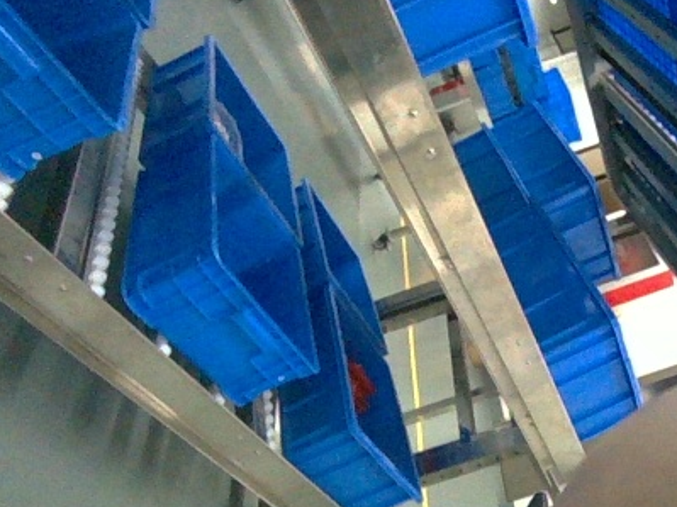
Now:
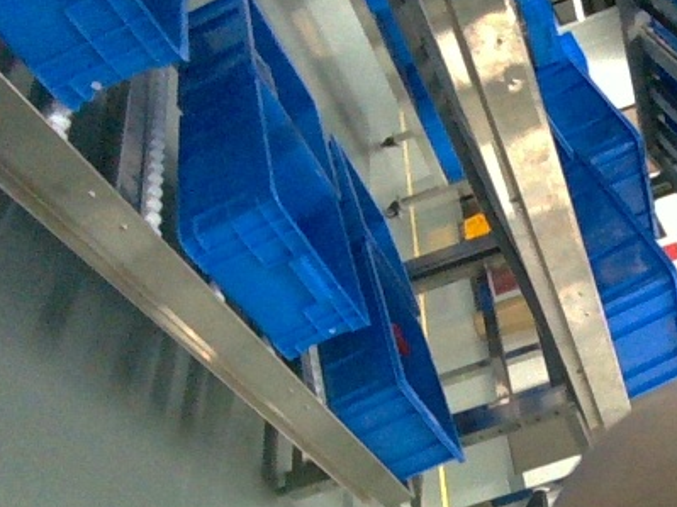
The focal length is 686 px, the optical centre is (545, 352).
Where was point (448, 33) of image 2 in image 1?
[363, 107]
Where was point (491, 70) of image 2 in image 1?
[406, 140]
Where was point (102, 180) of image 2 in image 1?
[38, 245]
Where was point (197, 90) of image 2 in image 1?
[161, 144]
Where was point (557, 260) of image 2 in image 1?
[492, 312]
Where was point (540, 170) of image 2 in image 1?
[465, 230]
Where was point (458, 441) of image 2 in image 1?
[418, 481]
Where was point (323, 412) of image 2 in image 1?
[274, 457]
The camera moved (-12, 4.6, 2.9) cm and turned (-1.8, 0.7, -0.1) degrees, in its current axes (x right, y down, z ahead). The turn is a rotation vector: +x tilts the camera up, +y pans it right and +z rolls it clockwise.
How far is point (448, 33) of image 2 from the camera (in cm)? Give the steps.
Same point in image 1: (363, 107)
Lens distortion: small
Without the rotation = (363, 107) rotated by (1.8, -0.7, 0.1) degrees = (352, 81)
Disparity in x = 352 - 448 = -96 px
Pixels from centre = 352 - 545 = -193 px
Depth = (focal length * move right - pixels from centre * move ahead) / disparity = (686 * (-12) - (-193) * 2.9) / (-96) = (-8232 - (-559.7)) / (-96) = -7672.3 / (-96) = 79.9 cm
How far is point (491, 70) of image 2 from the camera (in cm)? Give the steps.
Same point in image 1: (406, 140)
Lens distortion: small
Without the rotation = (406, 140) rotated by (1.8, -0.7, 0.1) degrees = (396, 115)
Disparity in x = 396 - 491 = -95 px
Pixels from centre = 396 - 545 = -149 px
Depth = (focal length * move right - pixels from centre * move ahead) / disparity = (686 * (-12) - (-149) * 2.9) / (-95) = (-8232 - (-432.1)) / (-95) = -7799.9 / (-95) = 82.1 cm
